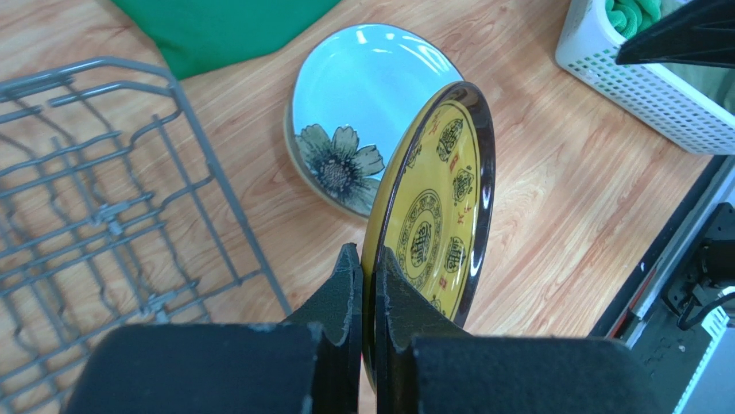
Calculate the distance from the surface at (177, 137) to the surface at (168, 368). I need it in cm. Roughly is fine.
35 centimetres

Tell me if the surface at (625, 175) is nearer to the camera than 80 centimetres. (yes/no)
yes

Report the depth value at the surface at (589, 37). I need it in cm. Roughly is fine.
41 centimetres

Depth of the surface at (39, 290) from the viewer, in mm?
291 millimetres

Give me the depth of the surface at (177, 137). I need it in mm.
337 millimetres

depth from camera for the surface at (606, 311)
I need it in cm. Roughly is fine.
46 centimetres

